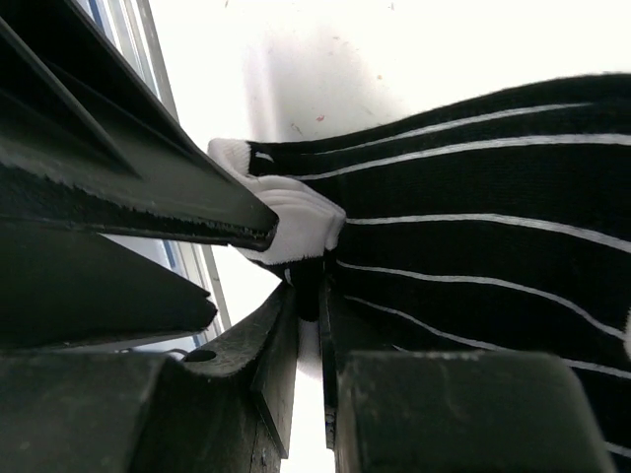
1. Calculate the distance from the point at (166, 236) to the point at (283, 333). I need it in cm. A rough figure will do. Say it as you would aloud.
Four centimetres.
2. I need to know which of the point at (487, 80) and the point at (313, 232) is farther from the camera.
The point at (313, 232).
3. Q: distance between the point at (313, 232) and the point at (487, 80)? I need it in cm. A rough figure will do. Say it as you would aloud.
Seven centimetres.
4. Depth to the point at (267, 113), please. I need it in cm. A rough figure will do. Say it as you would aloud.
Fifteen centimetres.
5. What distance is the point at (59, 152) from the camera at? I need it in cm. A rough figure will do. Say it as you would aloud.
Seven centimetres.
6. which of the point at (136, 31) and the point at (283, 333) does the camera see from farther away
The point at (136, 31).
